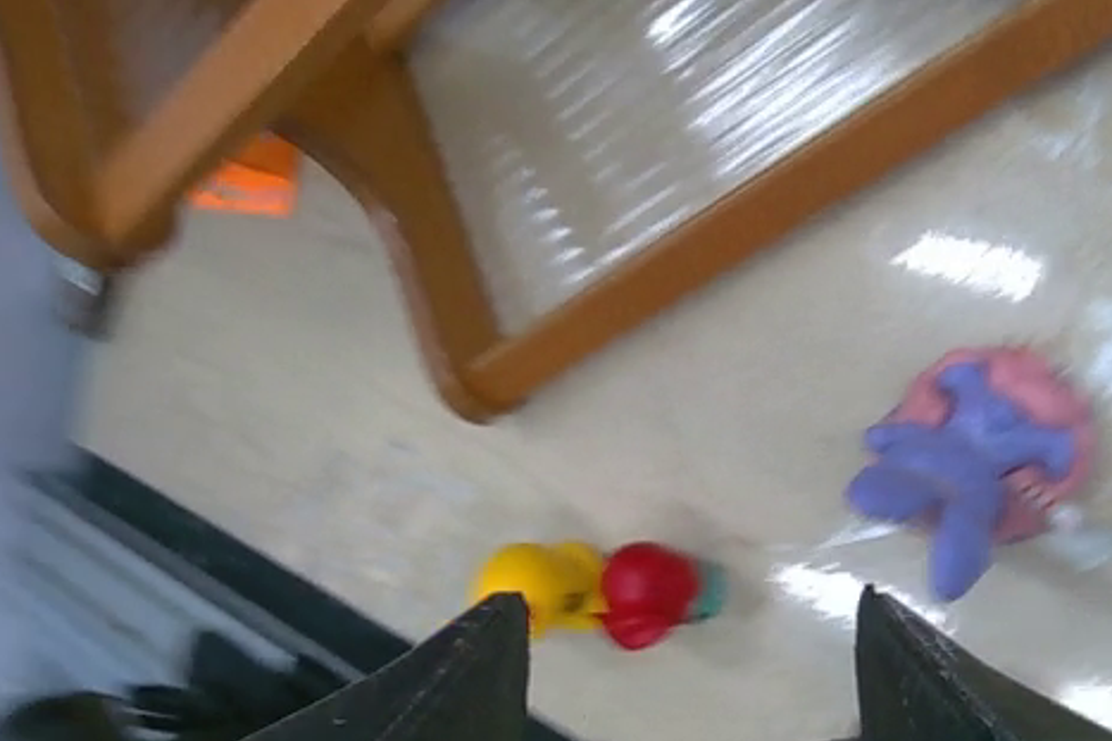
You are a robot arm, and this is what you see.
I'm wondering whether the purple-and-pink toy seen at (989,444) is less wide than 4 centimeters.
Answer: No
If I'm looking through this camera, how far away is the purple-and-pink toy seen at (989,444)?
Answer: 26.2 centimeters
